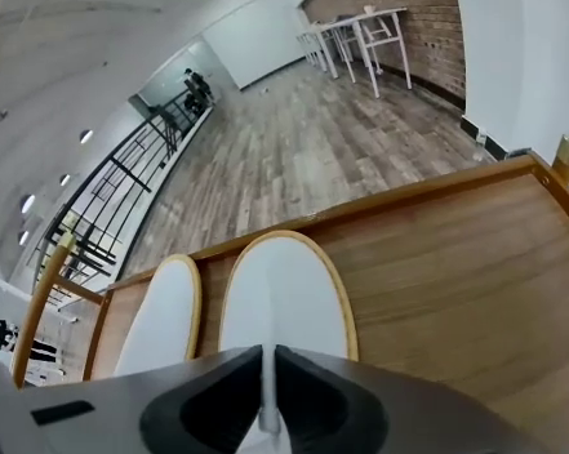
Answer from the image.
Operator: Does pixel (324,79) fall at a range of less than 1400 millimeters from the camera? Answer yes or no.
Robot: no
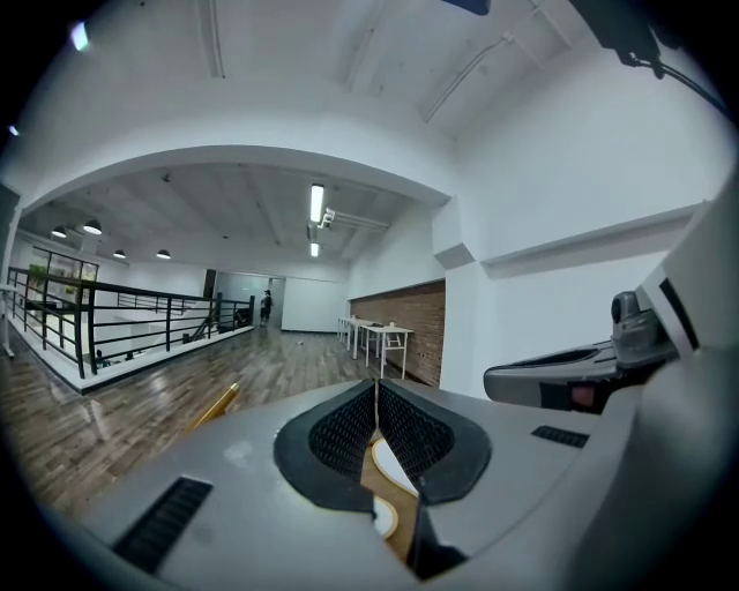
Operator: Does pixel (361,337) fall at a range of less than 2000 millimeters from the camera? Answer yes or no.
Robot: no
